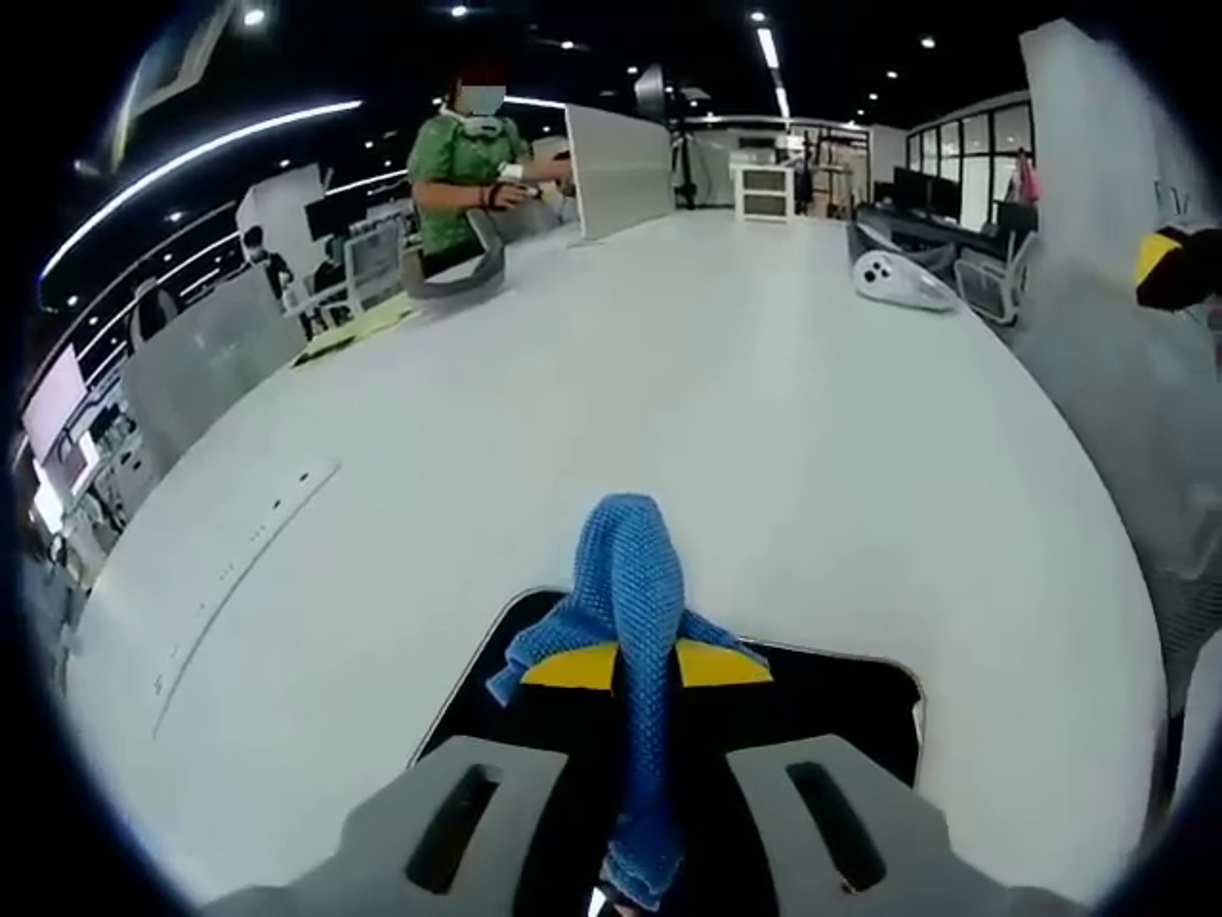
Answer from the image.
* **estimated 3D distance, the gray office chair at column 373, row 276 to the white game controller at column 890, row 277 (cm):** 257.2
